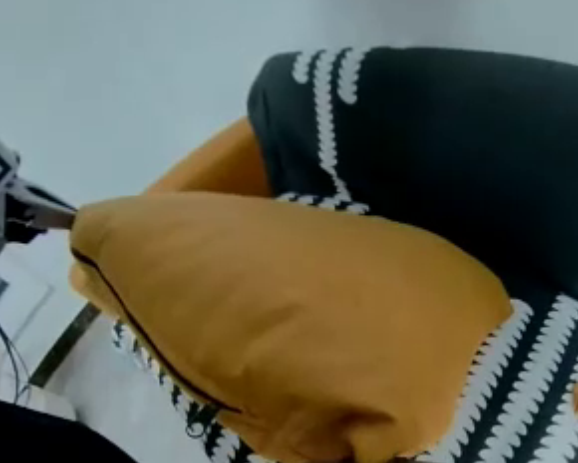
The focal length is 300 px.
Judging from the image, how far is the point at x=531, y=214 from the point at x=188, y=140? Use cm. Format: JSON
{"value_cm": 128.2}
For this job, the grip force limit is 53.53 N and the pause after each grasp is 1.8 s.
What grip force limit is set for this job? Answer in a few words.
53.53 N
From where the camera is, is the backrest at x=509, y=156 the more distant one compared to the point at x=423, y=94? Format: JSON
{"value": false}
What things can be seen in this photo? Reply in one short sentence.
There is a mustard cushion with a dark zip, a seat with black and white patterned fabric over it, part of a gripper, some cables and a pale floor.
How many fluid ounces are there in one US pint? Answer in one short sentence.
There are 16 US fluid ounces in one US pint.
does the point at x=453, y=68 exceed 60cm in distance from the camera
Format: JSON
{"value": false}
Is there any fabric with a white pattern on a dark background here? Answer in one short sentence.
Yes, there is dark fabric with a white pattern.
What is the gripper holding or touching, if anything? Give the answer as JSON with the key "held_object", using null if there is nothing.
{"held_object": "mustard cushion"}
